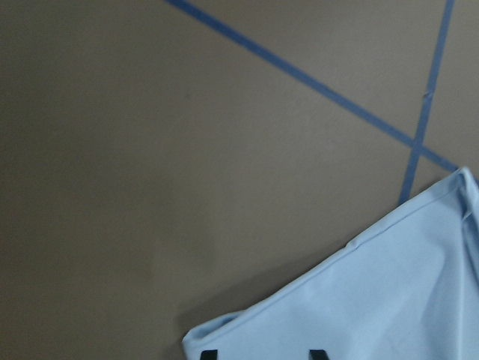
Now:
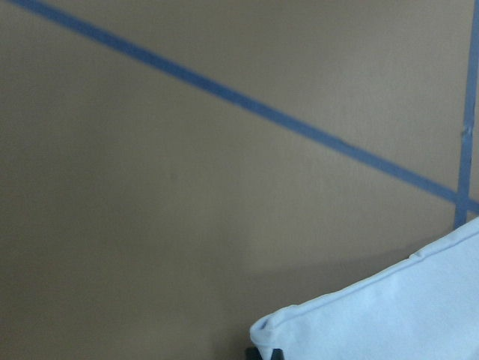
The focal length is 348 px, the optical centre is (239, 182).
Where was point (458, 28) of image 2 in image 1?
out of view
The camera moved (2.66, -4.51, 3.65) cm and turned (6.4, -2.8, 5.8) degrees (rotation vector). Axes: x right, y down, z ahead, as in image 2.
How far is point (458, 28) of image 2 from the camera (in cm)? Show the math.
In image 1: out of view, so can't triangulate
Depth ≈ 29.5 cm
